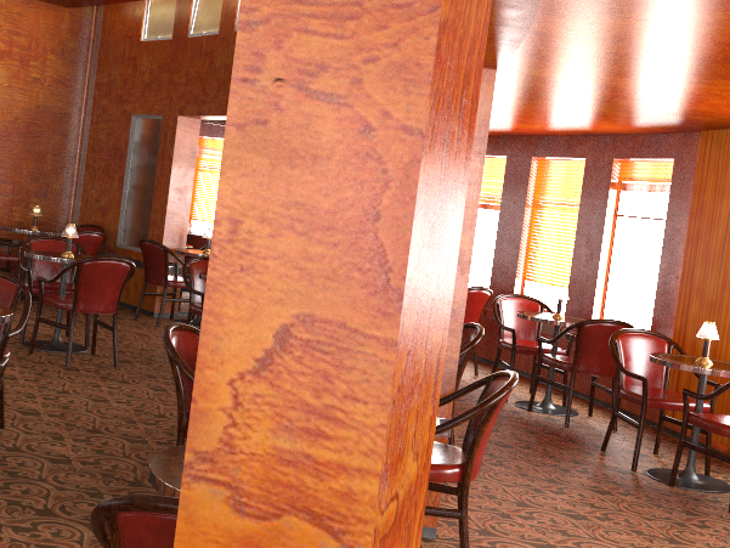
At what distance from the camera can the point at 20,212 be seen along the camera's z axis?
1165 cm

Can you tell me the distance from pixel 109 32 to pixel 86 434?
721cm

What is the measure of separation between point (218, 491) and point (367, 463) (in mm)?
208

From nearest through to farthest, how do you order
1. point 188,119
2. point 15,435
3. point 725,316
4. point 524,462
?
point 15,435, point 524,462, point 725,316, point 188,119

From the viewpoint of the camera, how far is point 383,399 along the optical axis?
1342 mm

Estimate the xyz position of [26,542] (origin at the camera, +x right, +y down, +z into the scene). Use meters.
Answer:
(-1.26, 1.00, 4.00)

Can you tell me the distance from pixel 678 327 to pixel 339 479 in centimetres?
709

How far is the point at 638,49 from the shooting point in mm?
4851

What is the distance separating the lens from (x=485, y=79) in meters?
4.63

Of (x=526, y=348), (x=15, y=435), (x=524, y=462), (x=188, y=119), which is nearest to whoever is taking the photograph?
(x=15, y=435)

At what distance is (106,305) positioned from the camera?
7.69 m

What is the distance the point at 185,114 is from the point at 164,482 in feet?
27.8

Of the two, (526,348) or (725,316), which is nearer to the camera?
(725,316)

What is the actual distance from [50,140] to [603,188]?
6.15 m

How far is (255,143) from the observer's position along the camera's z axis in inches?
54.3

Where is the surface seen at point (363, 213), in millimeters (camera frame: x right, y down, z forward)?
(-2, -76, 1342)

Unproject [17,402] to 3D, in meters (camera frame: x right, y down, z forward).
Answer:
(-2.03, 0.75, 6.25)

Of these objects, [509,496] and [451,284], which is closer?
[451,284]

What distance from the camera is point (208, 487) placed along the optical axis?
1411 millimetres

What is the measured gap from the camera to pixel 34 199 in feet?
38.7

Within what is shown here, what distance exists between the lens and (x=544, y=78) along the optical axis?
6171 millimetres

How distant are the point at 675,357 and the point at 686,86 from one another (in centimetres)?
173

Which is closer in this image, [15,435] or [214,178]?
[15,435]
